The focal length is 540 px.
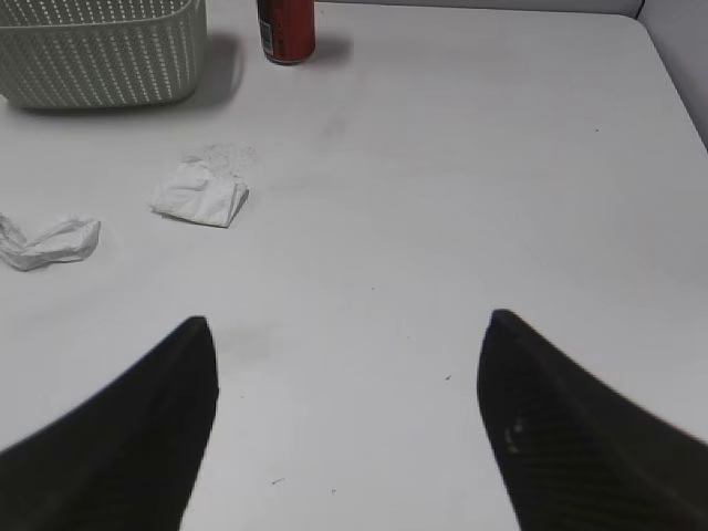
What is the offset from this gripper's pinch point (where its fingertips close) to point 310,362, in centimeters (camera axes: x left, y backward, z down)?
(2.8, -22.4, 4.9)

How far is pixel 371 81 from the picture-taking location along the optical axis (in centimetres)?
53.6

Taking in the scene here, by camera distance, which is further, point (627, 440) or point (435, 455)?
point (435, 455)

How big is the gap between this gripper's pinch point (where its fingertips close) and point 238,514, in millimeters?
212

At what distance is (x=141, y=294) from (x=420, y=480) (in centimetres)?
22.1

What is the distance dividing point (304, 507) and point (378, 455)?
48 millimetres

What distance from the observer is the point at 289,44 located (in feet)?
1.750

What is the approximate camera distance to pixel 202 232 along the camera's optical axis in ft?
1.354

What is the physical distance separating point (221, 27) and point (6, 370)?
1.361ft

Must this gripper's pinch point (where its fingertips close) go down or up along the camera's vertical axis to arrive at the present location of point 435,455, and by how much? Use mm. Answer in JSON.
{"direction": "down", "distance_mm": 93}

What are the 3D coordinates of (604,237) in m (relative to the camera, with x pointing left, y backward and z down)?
(-0.187, -0.411, -0.006)

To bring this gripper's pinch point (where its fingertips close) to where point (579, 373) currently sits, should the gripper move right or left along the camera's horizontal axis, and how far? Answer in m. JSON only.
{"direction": "right", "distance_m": 0.039}

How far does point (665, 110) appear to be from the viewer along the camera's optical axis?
507 millimetres

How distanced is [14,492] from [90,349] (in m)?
0.320

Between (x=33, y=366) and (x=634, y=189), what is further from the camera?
(x=634, y=189)

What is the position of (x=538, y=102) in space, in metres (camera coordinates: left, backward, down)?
(-0.171, -0.515, -0.135)

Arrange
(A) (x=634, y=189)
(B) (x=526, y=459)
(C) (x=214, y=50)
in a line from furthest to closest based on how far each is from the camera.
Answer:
(C) (x=214, y=50) > (A) (x=634, y=189) > (B) (x=526, y=459)

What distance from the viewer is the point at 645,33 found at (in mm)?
591

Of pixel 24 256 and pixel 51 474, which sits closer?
pixel 51 474

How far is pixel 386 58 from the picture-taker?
562 millimetres

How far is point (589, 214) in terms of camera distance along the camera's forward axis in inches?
16.75

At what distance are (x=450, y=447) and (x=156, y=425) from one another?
0.839 ft

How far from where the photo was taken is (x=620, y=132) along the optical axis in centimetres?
48.8

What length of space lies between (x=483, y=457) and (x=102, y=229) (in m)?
0.315

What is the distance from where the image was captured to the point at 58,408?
0.325 m

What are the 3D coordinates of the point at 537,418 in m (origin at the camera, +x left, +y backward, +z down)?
(-0.030, -0.092, 0.029)

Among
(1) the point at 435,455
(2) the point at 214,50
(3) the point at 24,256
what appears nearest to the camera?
(1) the point at 435,455
